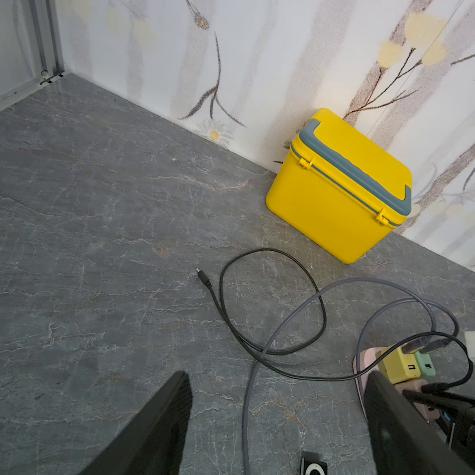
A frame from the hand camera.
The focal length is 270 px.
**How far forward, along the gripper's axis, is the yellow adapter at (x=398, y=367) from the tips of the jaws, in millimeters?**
171 millimeters.

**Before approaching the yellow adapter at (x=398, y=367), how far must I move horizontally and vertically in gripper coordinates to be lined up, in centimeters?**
16.0 centimeters to the right, then 20.9 centimeters down.

